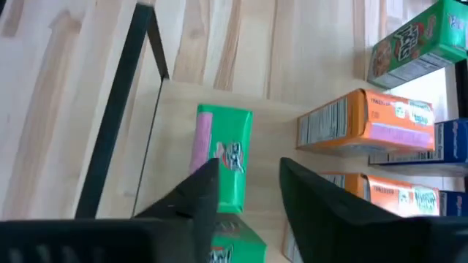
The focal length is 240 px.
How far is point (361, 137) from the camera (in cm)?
18.9
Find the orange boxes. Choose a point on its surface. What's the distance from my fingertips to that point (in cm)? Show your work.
Where the fingertips would meet: pixel (255, 171), depth ≈ 10.9 cm
Orange boxes: pixel (369, 125), depth ≈ 18.6 cm
Forward = object depth − fingertip depth = 18.6 − 10.9 = 7.7 cm
Right of the fingertips ≈ 9.8 cm
Down from the fingertips ≈ -2.3 cm
Straight-line distance = √(forward² + right² + down²) = √(7.7² + 9.8² + (-2.3)²) = 12.7 cm
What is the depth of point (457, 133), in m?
0.213
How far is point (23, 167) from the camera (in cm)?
28.4
